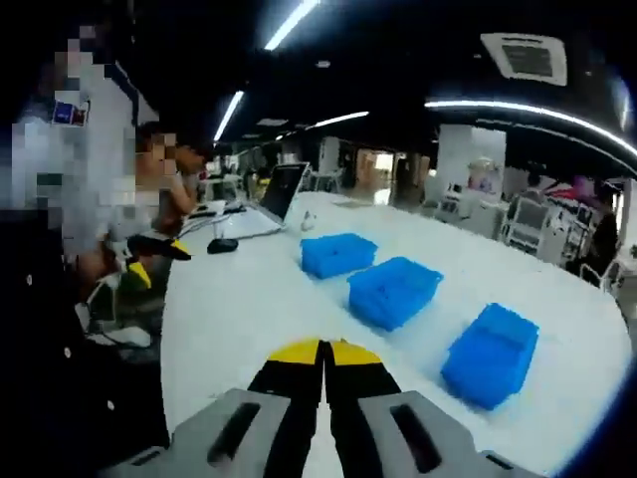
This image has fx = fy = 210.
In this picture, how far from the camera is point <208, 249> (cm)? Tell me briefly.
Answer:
Judging by eye, point <208, 249> is 55.8 cm from the camera.
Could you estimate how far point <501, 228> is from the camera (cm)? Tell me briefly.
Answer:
Point <501, 228> is at a depth of 227.9 cm.
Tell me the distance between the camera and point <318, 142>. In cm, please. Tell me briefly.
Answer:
The depth of point <318, 142> is 472.9 cm.
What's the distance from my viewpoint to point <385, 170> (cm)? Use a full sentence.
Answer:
In this image, the depth of point <385, 170> is roughly 411.3 cm.
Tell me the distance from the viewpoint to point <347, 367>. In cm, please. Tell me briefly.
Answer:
Along the camera's viewing axis, point <347, 367> is 7.9 cm out.
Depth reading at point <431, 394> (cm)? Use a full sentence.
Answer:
Seen from the camera, point <431, 394> lies at a depth of 18.6 cm.
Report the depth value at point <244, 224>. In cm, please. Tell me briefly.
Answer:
The distance from the camera to point <244, 224> is 82.5 cm.
